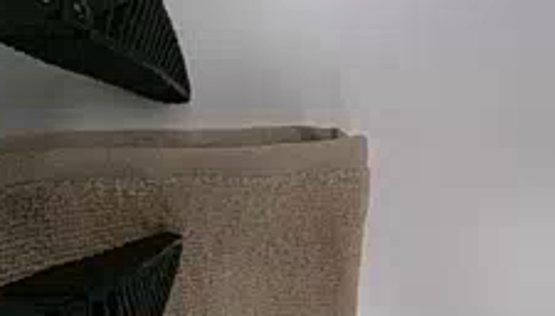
[INFO] depth of point (x=13, y=225): 17.5 centimetres
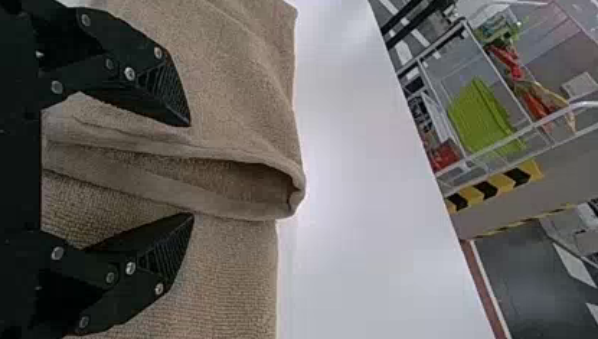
[INFO] depth of point (x=435, y=253): 39.7 centimetres
